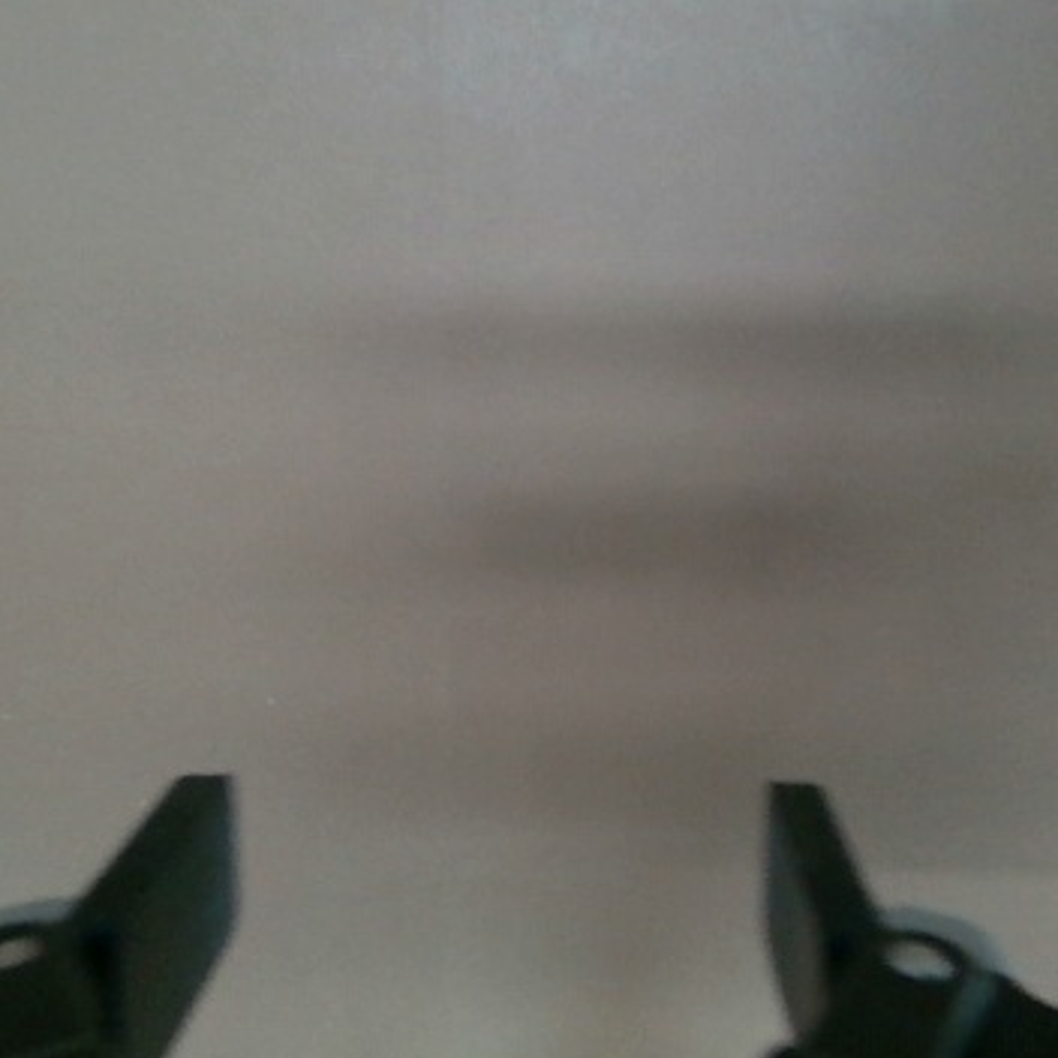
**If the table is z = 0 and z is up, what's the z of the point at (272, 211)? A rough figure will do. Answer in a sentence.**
Measured up from the table, the point at (272, 211) is at 0 cm.

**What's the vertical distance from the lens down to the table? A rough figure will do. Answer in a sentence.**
The lens's height over the table is 50 cm.

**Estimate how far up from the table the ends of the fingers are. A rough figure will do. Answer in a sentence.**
The fingertips are 36 cm off the table.

